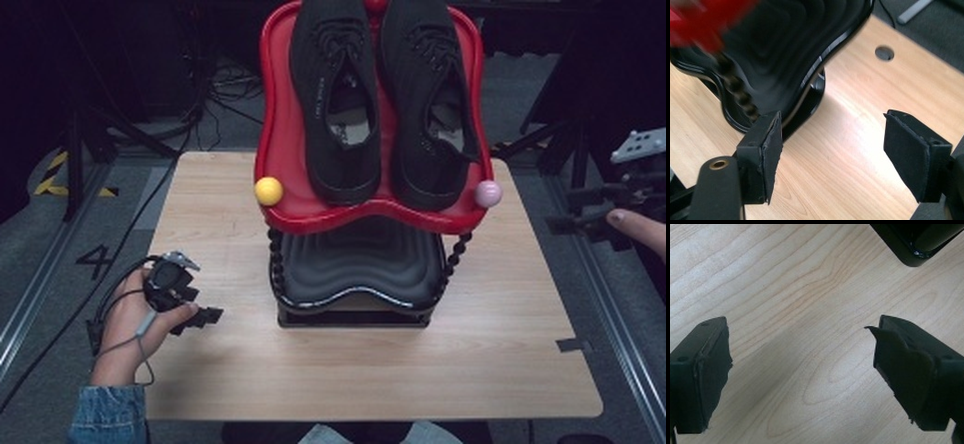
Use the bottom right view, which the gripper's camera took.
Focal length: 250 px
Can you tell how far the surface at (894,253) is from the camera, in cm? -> 19.1 cm.
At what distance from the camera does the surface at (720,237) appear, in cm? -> 16.0 cm.
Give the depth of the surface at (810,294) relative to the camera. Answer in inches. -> 6.6 in.
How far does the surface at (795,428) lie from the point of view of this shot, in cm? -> 15.1 cm.
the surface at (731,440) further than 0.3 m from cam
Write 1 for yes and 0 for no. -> 0
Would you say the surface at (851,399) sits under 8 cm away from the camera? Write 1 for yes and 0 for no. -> 0
